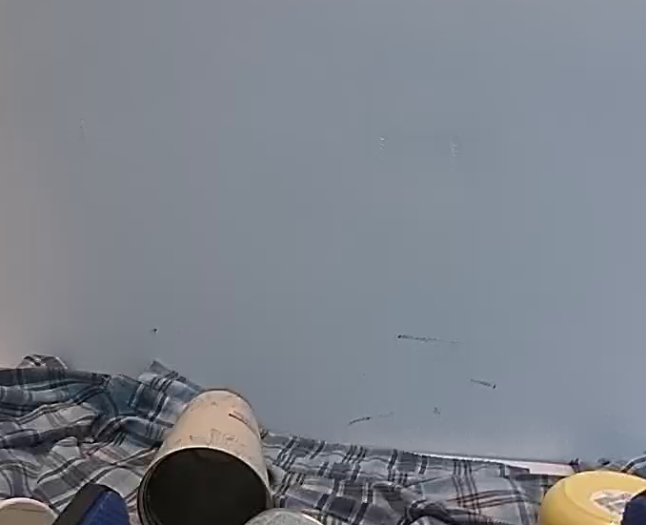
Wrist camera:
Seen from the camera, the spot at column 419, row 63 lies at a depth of 50.6 cm.
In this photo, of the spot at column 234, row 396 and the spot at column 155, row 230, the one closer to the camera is the spot at column 234, row 396.
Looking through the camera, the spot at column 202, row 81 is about 53.6 cm away.
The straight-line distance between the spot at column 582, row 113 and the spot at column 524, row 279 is 16.4 cm.
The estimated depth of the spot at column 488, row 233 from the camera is 51.1 cm.
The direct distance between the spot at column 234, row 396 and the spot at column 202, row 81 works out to 29.5 cm.
